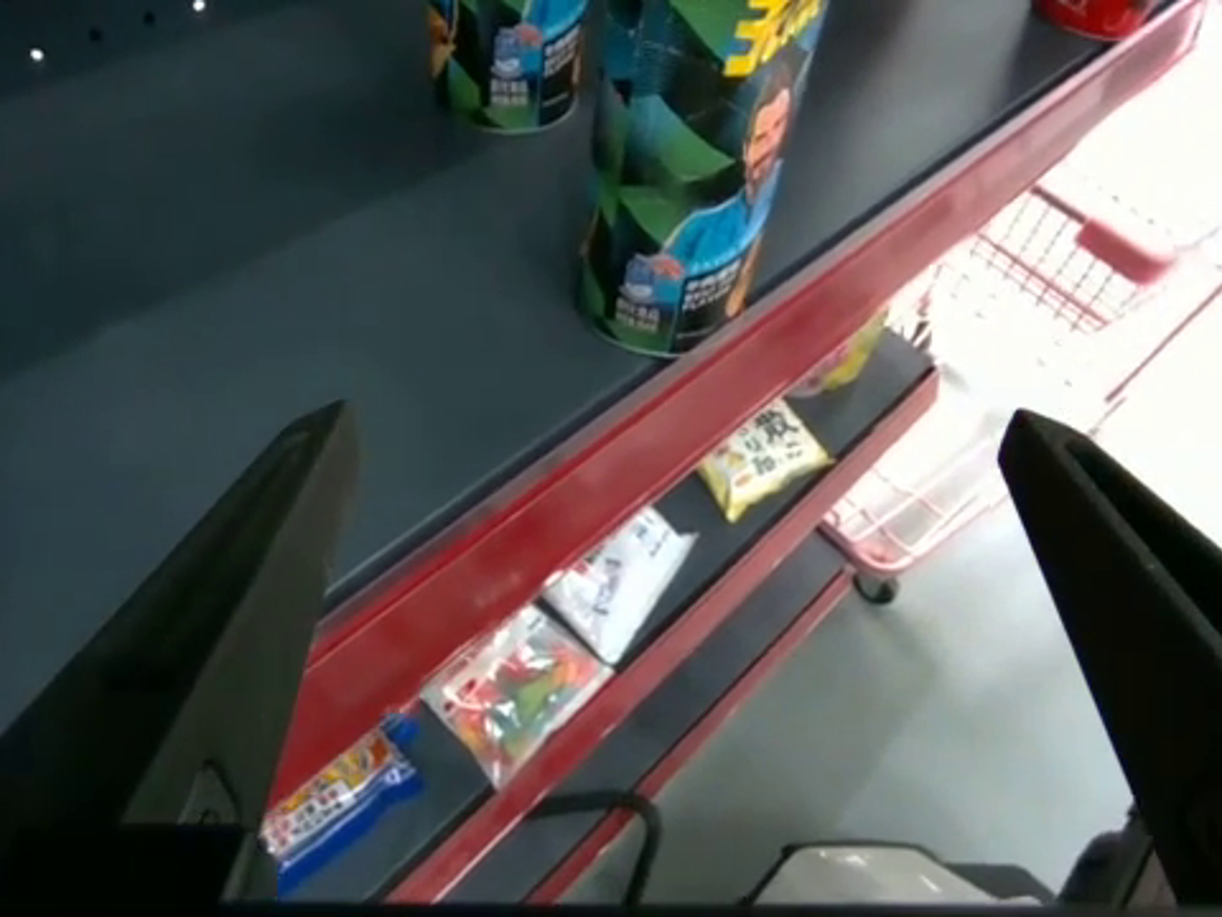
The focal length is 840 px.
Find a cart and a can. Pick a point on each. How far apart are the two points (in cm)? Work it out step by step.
Cart: pixel (1050, 306), depth ≈ 86.8 cm
Can: pixel (706, 59), depth ≈ 24.0 cm
Offset across the image ≈ 42.8 cm
Depth offset = 86.8 − 24.0 = 62.8 cm
Straight-line distance = √(offset across the image² + depth offset²) = √(42.8² + 62.8²) = 76.0 cm
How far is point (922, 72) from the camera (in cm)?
46.0
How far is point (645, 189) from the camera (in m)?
0.273
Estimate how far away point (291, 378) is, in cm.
29.8
